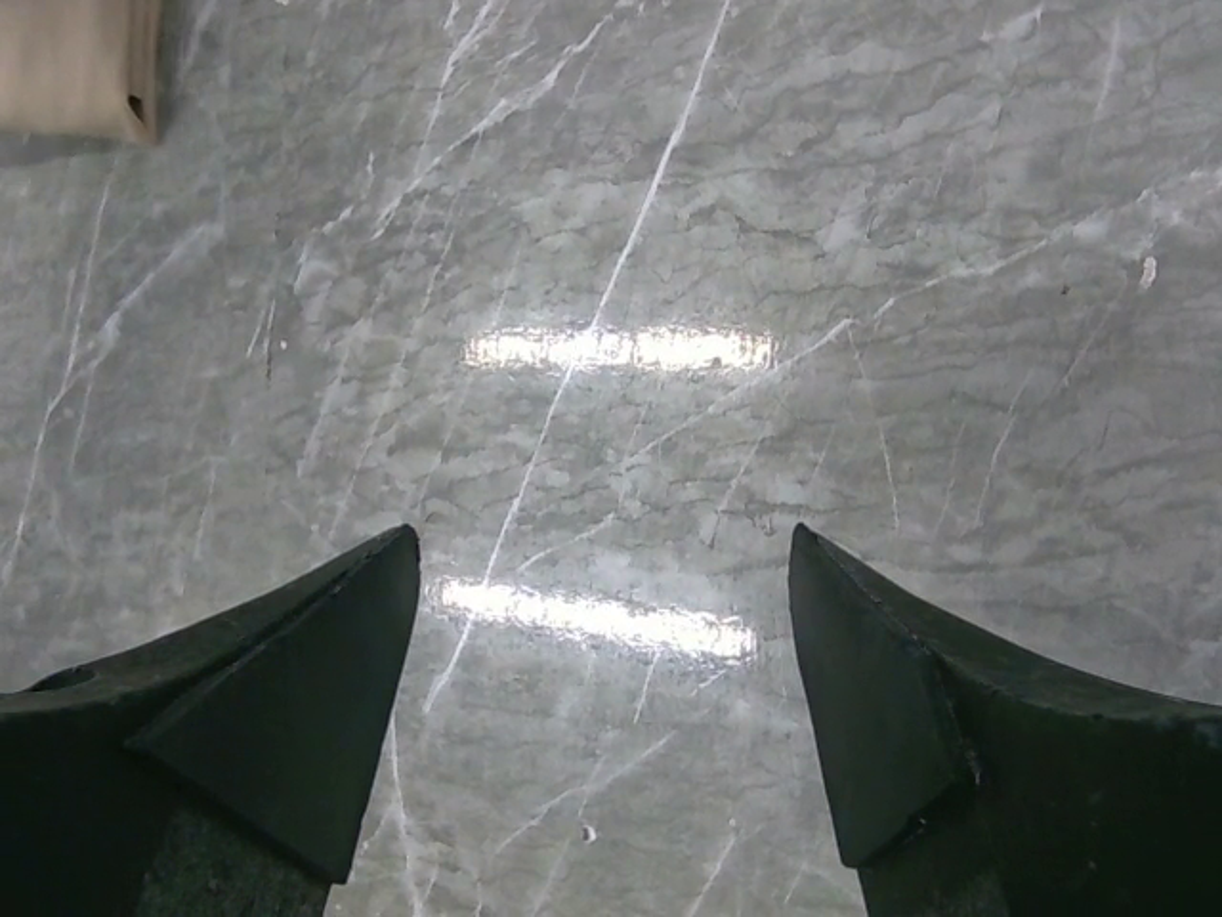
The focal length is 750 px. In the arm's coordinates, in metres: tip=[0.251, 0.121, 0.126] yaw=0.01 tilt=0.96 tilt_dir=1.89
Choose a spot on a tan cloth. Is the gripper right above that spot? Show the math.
Tan cloth: at (79, 58)
Spot straight below the gripper: (752, 514)
Error right in the image ≈ -0.330 m
Error up in the image ≈ 0.219 m
Image right, in the arm's axes = (cos(yaw), sin(yaw)) = (cos(0.01), sin(0.01)) = (1.000, 0.010)
Image up, in the arm's axes = (-sin(yaw), cos(yaw)) = (-0.010, 1.000)
Move = error right * image right + error up * image up = -0.330 * (1.000, 0.010) + 0.219 * (-0.010, 1.000) = (-0.332, 0.216) m
New position = tip + move = (0.251, 0.121) + (-0.332, 0.216) = (-0.081, 0.337) m
Length of the move = sqrt((-0.332)^2 + 0.216^2) = 0.396 m
Lined up (within 0.02 m)? 0.396 >= 0.02, so no
